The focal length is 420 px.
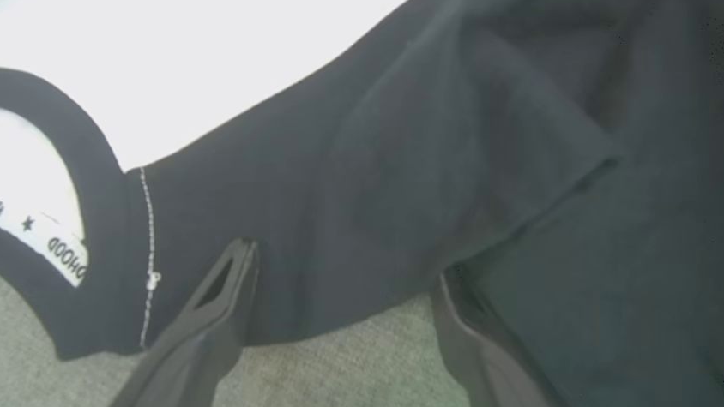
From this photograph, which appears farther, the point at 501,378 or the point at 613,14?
the point at 613,14

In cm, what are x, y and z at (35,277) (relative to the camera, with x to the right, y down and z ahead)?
(-9.3, 2.1, 11.2)

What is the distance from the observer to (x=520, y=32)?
10.5cm

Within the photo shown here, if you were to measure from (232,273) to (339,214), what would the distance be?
0.029 m

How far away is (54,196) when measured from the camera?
0.379 feet

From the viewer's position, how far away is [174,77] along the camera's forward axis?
11.7 cm

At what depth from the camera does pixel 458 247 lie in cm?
9.6

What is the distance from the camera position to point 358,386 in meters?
0.105

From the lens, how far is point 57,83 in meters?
0.121

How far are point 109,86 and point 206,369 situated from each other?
0.091 metres

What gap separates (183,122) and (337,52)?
46mm

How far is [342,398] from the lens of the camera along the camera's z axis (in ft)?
0.343

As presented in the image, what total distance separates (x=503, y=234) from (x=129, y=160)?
0.099 m

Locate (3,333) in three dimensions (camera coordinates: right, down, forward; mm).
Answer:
(-108, 40, 117)

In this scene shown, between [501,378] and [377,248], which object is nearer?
[501,378]

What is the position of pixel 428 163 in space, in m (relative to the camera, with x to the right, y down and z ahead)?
(0.015, -0.009, 0.098)

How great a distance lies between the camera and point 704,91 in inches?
4.12

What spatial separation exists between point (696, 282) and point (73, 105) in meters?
0.167

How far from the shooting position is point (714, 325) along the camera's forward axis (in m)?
0.096

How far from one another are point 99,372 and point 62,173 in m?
0.058
